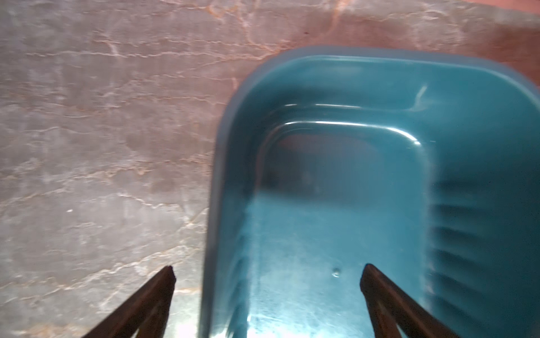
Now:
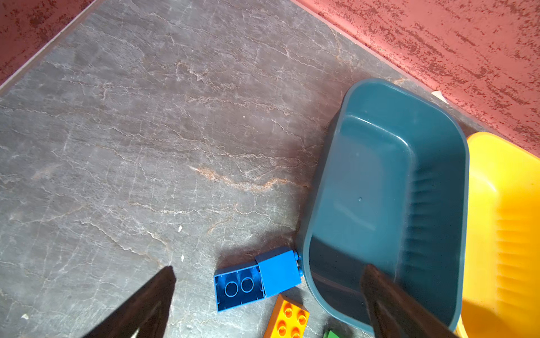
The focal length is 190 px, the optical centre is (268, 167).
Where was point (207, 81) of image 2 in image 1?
out of view
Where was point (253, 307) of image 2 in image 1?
out of view
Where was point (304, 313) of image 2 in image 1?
out of view
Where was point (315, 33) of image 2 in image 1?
out of view
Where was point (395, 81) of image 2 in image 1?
[339, 3]
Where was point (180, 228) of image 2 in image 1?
out of view
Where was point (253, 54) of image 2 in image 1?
[52, 83]
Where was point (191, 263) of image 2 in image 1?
out of view
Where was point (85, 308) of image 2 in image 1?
out of view
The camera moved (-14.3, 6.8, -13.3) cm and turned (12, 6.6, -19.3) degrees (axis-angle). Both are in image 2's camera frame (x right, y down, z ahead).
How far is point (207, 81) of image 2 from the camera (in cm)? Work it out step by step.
Same point in image 1: out of view, so can't triangulate
Depth: about 25.8 cm
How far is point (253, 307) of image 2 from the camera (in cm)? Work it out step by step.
Same point in image 1: out of view, so can't triangulate
Depth: about 21.1 cm
